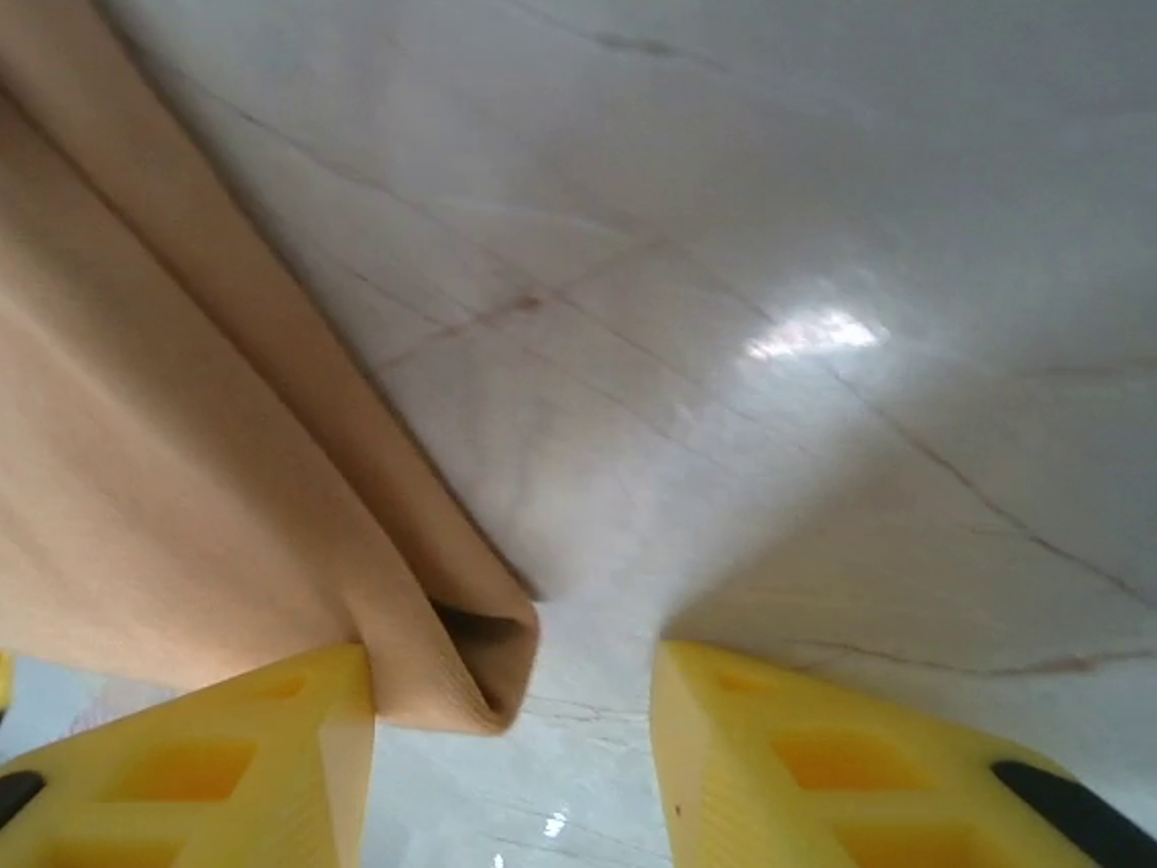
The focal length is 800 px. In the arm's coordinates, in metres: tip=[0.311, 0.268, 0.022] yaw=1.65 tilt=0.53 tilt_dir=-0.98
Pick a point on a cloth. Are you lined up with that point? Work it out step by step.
Cloth: pixel (131, 469)
Going straight down, the gripper lands at: (508, 683)
Gap right in the image ≈ -0.046 m
Gap up in the image ≈ 0.021 m
Image right, in the arm's axes = (cos(yaw), sin(yaw)) = (cos(1.65), sin(1.65)) = (-0.079, 0.997)
Image up, in the arm's axes = (-sin(yaw), cos(yaw)) = (-0.997, -0.079)
Move = gap right * image right + gap up * image up = -0.046 * (-0.079, 0.997) + 0.021 * (-0.997, -0.079) = (-0.017, -0.048) m
Goal = tip + move = (0.311, 0.268) + (-0.017, -0.048) = (0.294, 0.220) m
Distance to move = sqrt((-0.017)^2 + (-0.048)^2) = 0.051 m
Lined up (within 0.02 m)? 0.051 >= 0.02, so no
